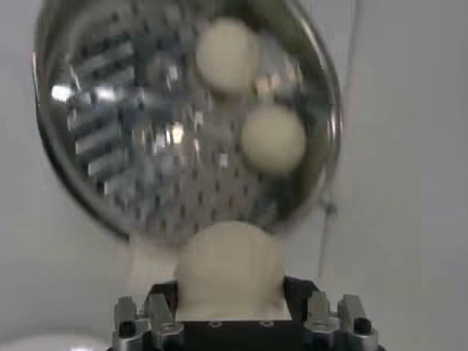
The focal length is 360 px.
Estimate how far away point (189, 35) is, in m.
0.398
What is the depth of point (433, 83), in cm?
52.1
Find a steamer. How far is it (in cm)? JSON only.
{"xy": [117, 164], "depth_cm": 34.9}
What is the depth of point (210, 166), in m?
0.390
